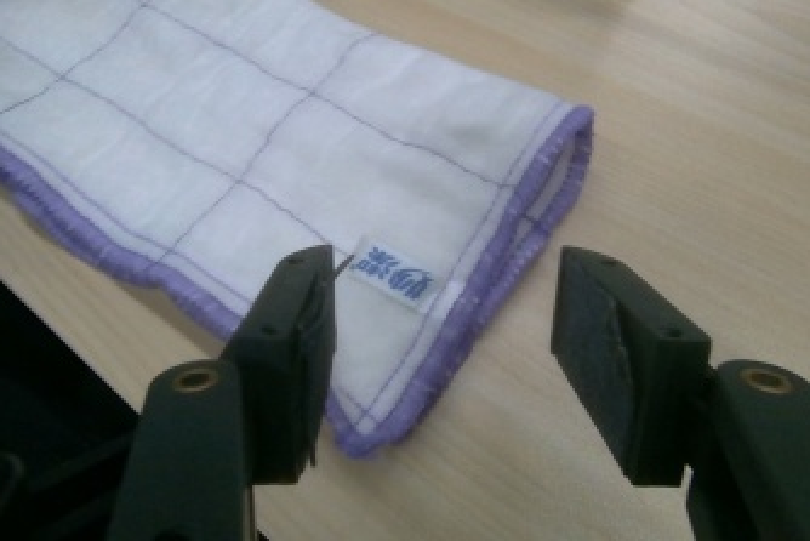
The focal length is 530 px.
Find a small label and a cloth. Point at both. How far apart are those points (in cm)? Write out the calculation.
Small label: pixel (384, 268), depth ≈ 16.2 cm
Cloth: pixel (214, 132), depth ≈ 19.9 cm
Gap in the image plane ≈ 8.2 cm
Depth gap = 19.9 - 16.2 = 3.7 cm
Straight-line distance = √(gap in the image plane² + depth gap²) = √(8.2² + 3.7²) = 9.0 cm
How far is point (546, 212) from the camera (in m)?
0.169
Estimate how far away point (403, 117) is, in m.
0.187
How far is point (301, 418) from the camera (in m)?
0.073
